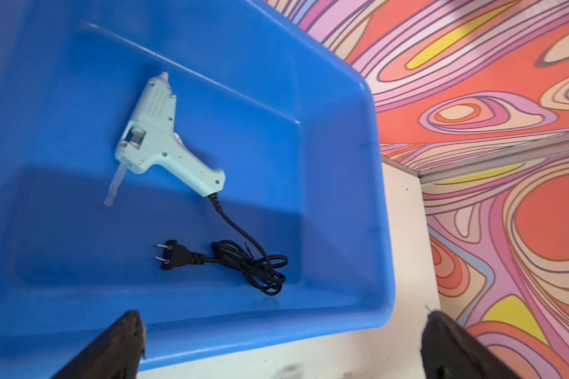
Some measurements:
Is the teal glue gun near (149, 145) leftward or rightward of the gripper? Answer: left
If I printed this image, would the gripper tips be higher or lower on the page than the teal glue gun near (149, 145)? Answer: lower
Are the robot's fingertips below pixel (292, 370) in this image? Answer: no
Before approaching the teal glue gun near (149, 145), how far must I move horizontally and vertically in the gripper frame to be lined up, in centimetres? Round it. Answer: left 13 centimetres, down 3 centimetres
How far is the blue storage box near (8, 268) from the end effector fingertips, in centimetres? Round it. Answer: about 24 centimetres
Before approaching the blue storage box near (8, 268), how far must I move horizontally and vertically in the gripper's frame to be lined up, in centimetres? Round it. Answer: left 21 centimetres, down 8 centimetres
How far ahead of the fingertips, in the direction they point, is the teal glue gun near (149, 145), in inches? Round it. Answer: about 8 inches
